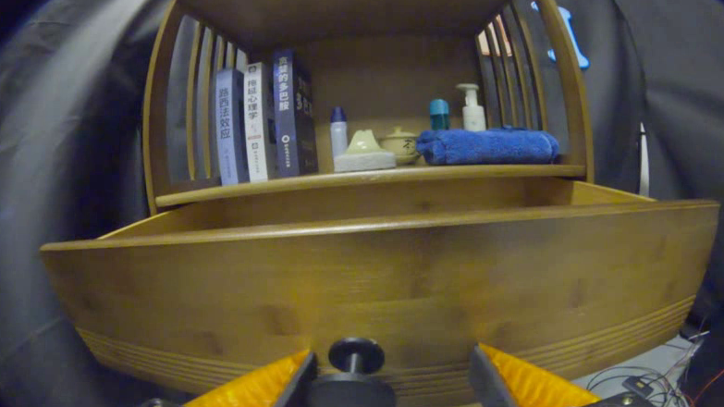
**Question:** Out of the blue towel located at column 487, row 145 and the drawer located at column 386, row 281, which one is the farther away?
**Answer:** blue towel

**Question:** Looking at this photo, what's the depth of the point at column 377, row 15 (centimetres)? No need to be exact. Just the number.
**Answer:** 50

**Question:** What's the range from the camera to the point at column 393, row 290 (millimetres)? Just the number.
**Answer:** 122

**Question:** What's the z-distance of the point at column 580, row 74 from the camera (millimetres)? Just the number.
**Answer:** 272

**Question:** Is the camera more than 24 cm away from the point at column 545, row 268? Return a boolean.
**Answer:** False

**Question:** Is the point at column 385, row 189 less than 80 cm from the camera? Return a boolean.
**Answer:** True

